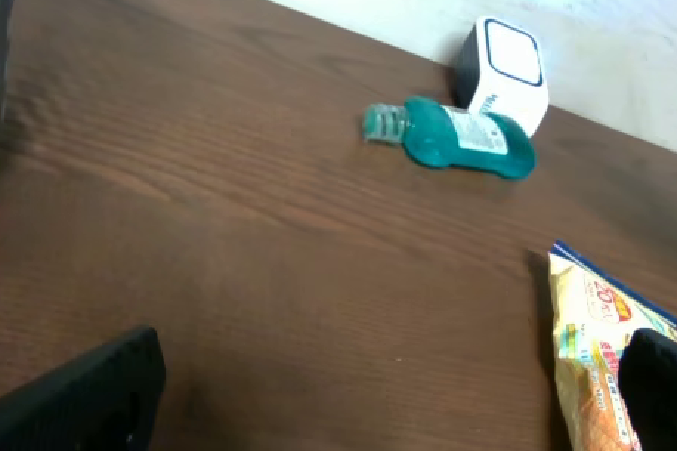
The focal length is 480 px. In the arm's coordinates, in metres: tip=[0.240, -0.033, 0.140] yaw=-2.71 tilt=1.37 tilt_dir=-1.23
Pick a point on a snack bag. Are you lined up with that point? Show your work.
Snack bag: at (600, 311)
Going straight down, the gripper lands: below the image
Offset right in the image ≈ 0.204 m
Offset up in the image ≈ 0.146 m
Image right, in the arm's axes = (cos(yaw), sin(yaw)) = (cos(-2.71), sin(-2.71)) = (-0.908, -0.418)
Image up, in the arm's axes = (-sin(yaw), cos(yaw)) = (0.418, -0.908)
Move = offset right × image right + offset up × image up = 0.204 × (-0.908, -0.418) + 0.146 × (0.418, -0.908) = (-0.124, -0.218) m
New position = tip + move = (0.240, -0.033) + (-0.124, -0.218) = (0.116, -0.251) m
Distance to move = √((-0.124)² + (-0.218)²) = 0.251 m
Lined up (within 0.02 m)? 0.251 ≥ 0.02, so no
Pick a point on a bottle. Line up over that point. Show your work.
Bottle: at (450, 138)
Going straight down, the gripper lands: below the image
Offset right in the image ≈ 0.108 m
Offset up in the image ≈ 0.303 m
Image right, in the arm's axes = (cos(yaw), sin(yaw)) = (cos(-2.71), sin(-2.71)) = (-0.908, -0.418)
Image up, in the arm's axes = (-sin(yaw), cos(yaw)) = (0.418, -0.908)
Move = offset right × image right + offset up × image up = 0.108 × (-0.908, -0.418) + 0.303 × (0.418, -0.908) = (0.029, -0.320) m
New position = tip + move = (0.240, -0.033) + (0.029, -0.320) = (0.269, -0.353) m
Distance to move = √(0.029² + (-0.320)²) = 0.321 m
Lined up before moving (within 0.02 m)? 0.321 ≥ 0.02, so no
